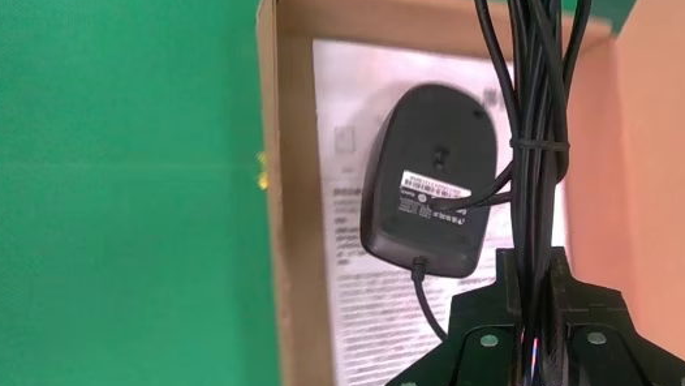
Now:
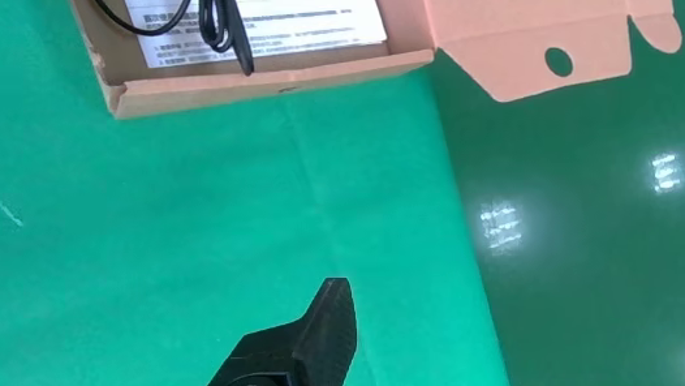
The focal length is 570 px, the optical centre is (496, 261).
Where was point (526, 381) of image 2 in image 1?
out of view
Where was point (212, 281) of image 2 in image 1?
out of view
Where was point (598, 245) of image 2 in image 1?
out of view
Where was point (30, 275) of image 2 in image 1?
out of view
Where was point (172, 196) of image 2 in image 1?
out of view
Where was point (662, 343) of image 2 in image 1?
out of view
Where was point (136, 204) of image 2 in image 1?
out of view
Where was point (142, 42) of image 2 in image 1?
out of view
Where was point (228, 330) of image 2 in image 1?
out of view
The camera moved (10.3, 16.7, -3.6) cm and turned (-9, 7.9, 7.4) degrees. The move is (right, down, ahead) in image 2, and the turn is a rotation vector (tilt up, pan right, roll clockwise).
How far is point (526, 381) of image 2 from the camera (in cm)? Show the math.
Same point in image 1: out of view, so can't triangulate
Depth ≈ 46.4 cm
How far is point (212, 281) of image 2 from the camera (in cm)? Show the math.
Same point in image 1: out of view, so can't triangulate
Depth ≈ 32.8 cm
